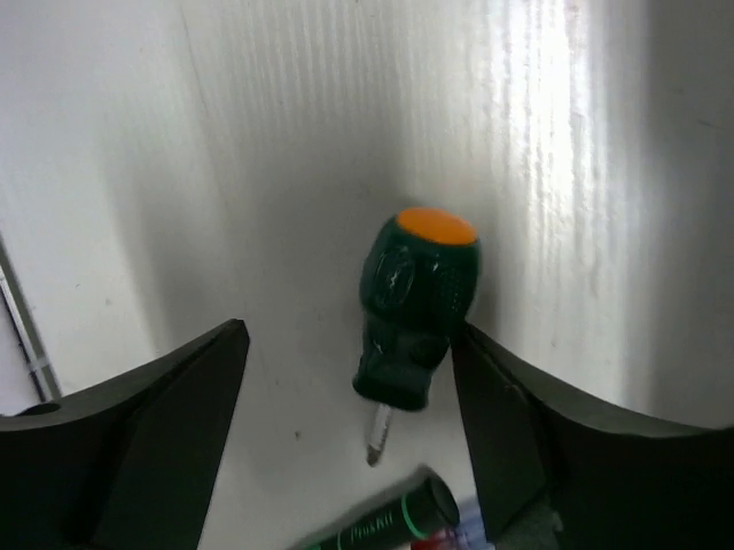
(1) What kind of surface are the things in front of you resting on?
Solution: They are on a smooth, pale grey or whitish surface.
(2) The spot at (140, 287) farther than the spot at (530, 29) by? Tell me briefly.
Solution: The spot at (140, 287) is farther by 1.7 inches.
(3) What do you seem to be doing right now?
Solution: Picking up or placing a small screwdriver.
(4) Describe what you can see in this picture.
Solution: A short, dark green screwdriver with an orange end cap is between two dark gripper fingers above a pale surface, with a dark green cylindrical item and a few other things at the bottom edge.
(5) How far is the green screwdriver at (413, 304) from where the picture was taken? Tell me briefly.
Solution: Close to 4.8 inches.
